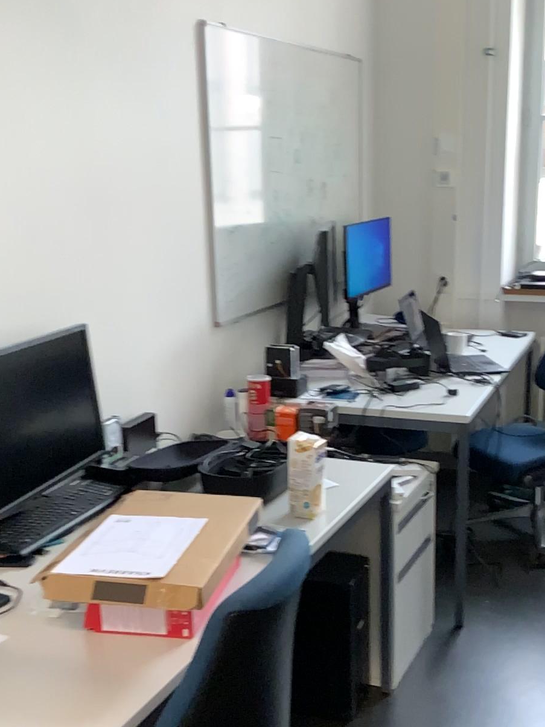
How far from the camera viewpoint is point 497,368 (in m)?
3.93

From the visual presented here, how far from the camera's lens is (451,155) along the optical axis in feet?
15.3

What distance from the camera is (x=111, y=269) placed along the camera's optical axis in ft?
9.31

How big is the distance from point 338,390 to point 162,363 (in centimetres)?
77

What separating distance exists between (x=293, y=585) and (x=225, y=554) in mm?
366

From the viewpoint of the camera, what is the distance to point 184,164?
3.16m

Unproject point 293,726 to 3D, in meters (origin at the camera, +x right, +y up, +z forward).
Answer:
(0.06, -1.04, 2.72)

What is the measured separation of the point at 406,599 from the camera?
299 centimetres

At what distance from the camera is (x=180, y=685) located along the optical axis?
1678 millimetres

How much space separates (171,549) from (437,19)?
3491mm

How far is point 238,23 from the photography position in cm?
341

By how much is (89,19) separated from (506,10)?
2593mm

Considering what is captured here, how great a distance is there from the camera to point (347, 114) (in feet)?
14.5

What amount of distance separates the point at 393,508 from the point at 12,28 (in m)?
1.65

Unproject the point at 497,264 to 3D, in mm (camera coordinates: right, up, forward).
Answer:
(1131, 500, 4815)

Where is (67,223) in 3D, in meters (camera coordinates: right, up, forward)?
(-0.55, 0.38, 2.63)

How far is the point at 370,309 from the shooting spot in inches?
181
